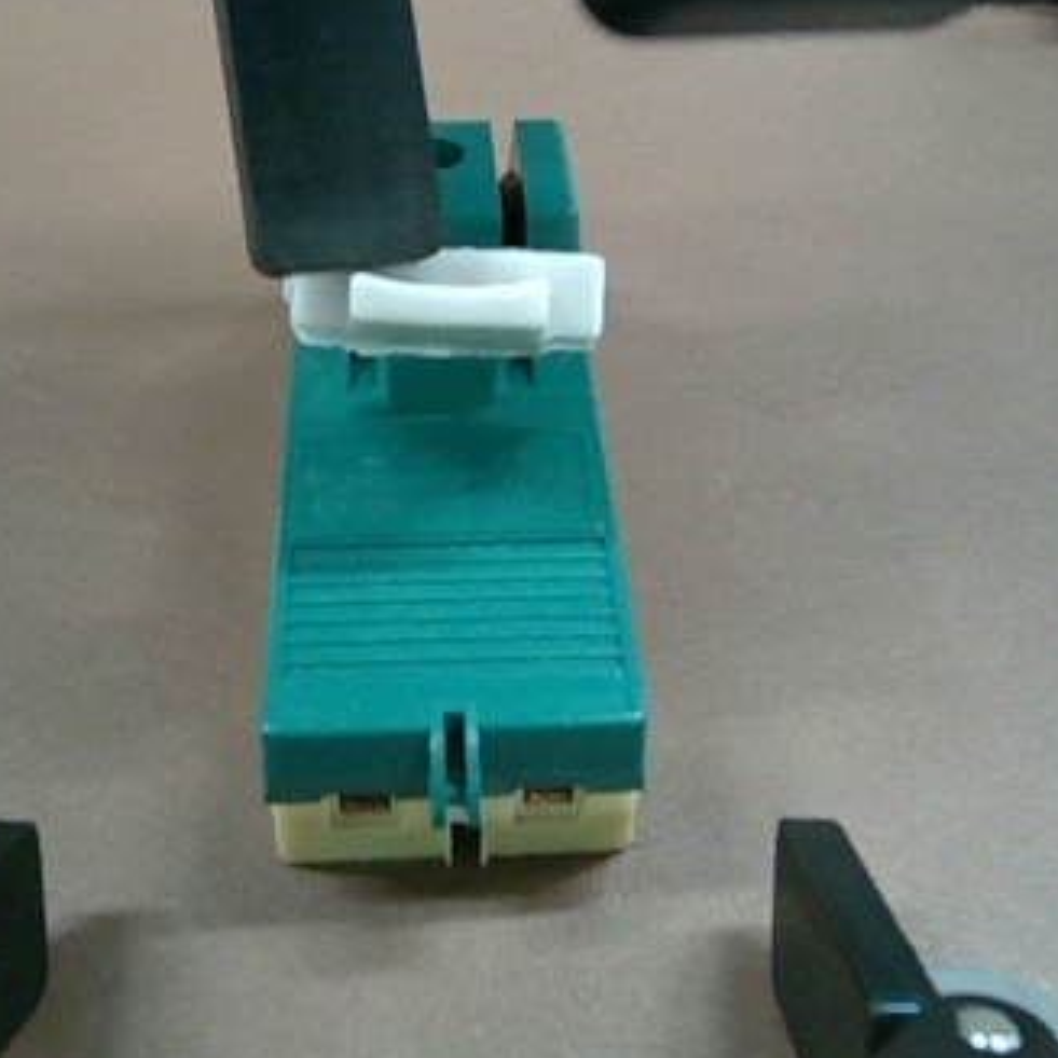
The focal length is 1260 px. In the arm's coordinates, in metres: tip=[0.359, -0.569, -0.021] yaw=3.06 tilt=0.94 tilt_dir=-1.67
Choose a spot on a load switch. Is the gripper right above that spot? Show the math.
Load switch: pixel (454, 596)
Spot straight below the gripper: (407, 889)
Offset right in the picture: about 0.006 m
Offset up in the picture: about 0.014 m
Picture right, in the arm's axes = (cos(yaw), sin(yaw)) = (cos(3.06), sin(3.06)) = (-0.997, 0.082)
Picture up, in the arm's axes = (-sin(yaw), cos(yaw)) = (-0.082, -0.997)
Move = offset right * picture right + offset up * picture up = 0.006 * (-0.997, 0.082) + 0.014 * (-0.082, -0.997) = (-0.007, -0.013) m
New position = tip + move = (0.359, -0.569) + (-0.007, -0.013) = (0.352, -0.582) m
Length of the move = sqrt((-0.007)^2 + (-0.013)^2) = 0.015 m
Lined up (within 0.02 m)? 0.015 < 0.02, so yes
